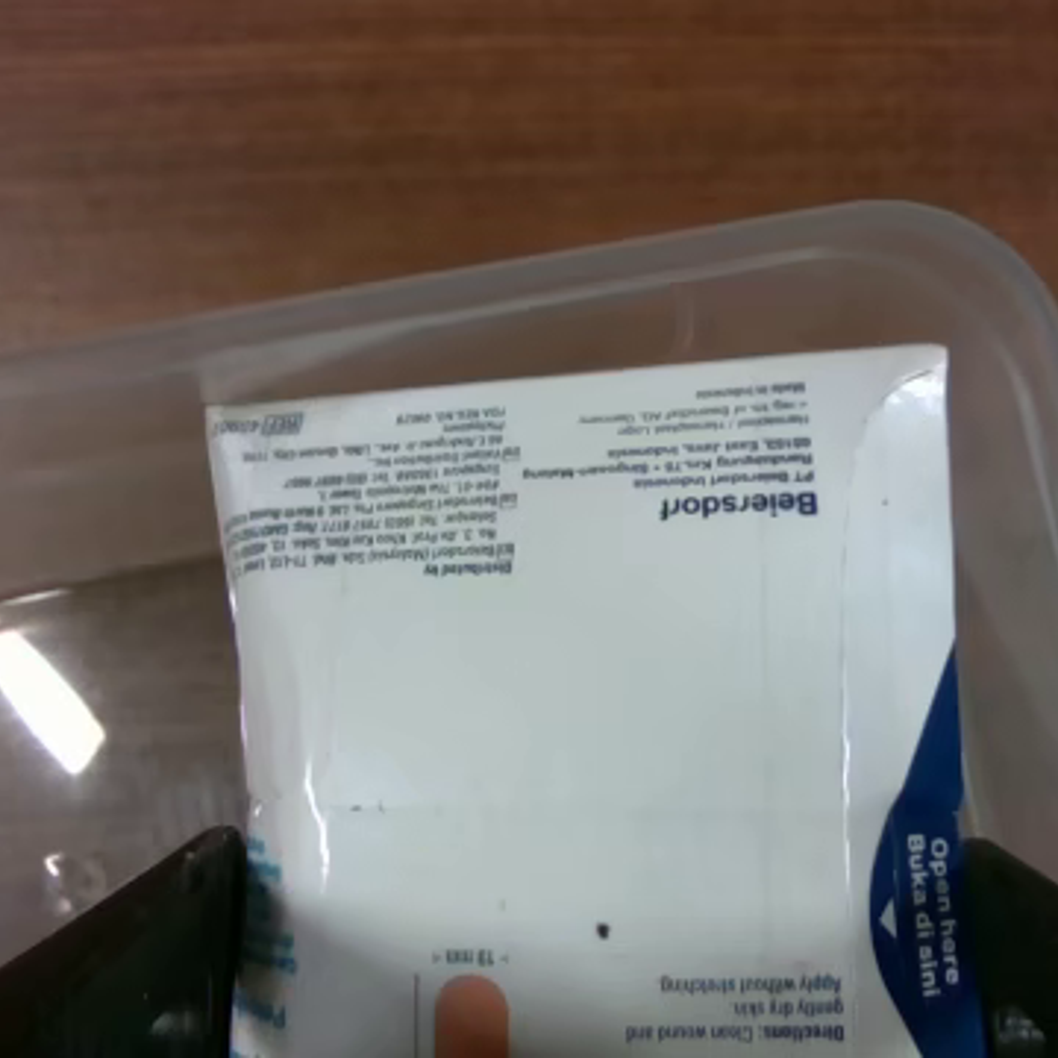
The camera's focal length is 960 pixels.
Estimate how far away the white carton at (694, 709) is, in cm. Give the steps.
Physical size ≈ 6.2 cm
Opposite edges: (246, 729), (954, 699)
Apparent size = √((954 − 246)² + (729 − 699)²) = 709 px
Depth = focal length × physical size / apparent size = 960 × 6.2 / 709 = 8.4 cm
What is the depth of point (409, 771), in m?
0.082
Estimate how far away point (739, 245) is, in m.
0.200
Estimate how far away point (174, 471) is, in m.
0.189
